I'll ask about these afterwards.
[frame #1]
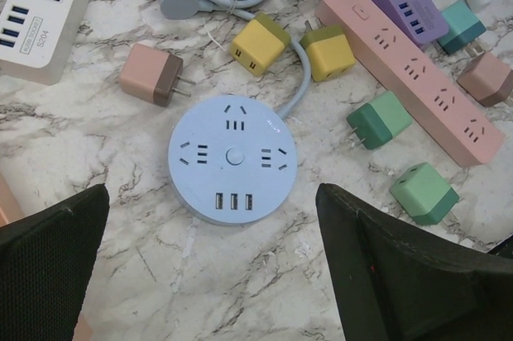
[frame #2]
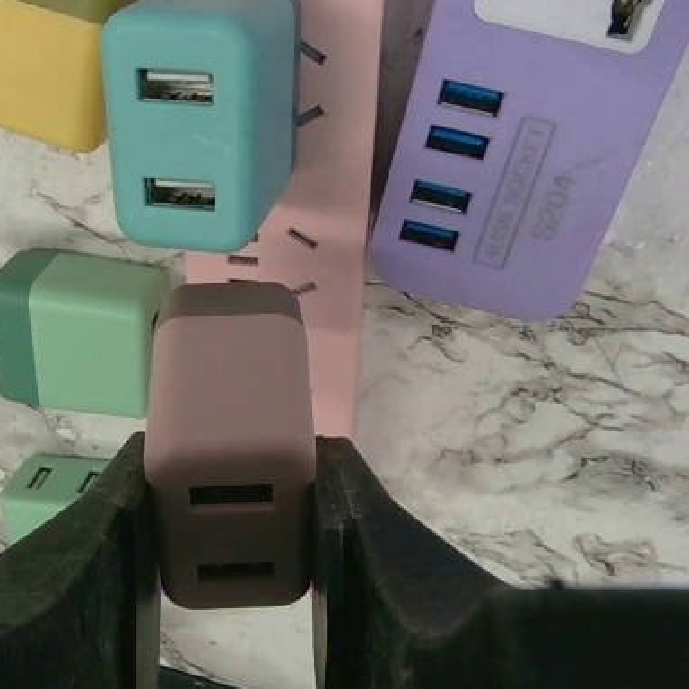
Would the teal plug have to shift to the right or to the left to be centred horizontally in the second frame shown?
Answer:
right
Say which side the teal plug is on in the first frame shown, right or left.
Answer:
right
